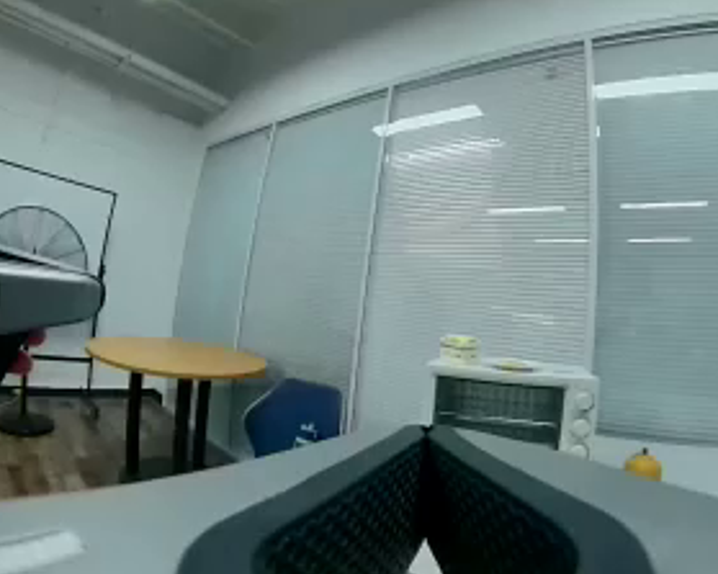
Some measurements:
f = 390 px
range pixel x=338, y=155 to the oven at x=515, y=400: 1.70m.
dist pixel x=86, y=155 to pixel x=492, y=261: 3.19m.
lens-to-pixel x=492, y=261 distance: 1.51m.
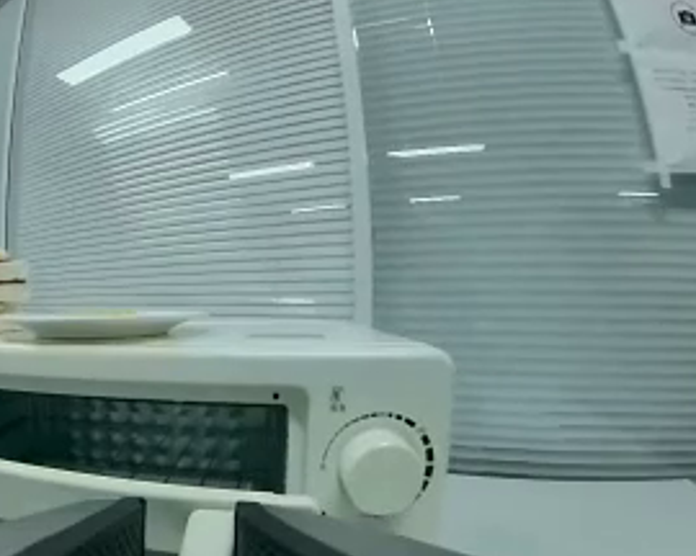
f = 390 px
range the round white control knob at x=380, y=469 to pixel x=163, y=266: 0.75m.
dist pixel x=436, y=315 to pixel x=331, y=220: 0.25m.
lens-to-round white control knob at x=380, y=469 distance: 0.17m.
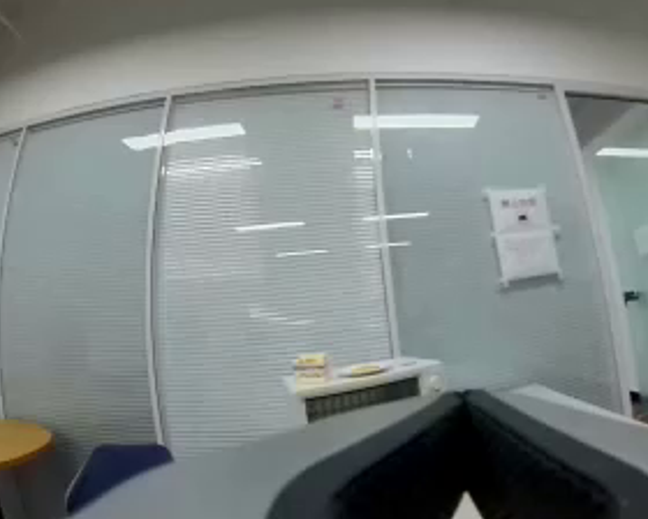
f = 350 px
range pixel x=619, y=91 to the oven at x=362, y=385: 2.24m.
dist pixel x=415, y=309 to pixel x=329, y=66: 1.32m.
lens-to-pixel x=274, y=408 distance: 1.48m.
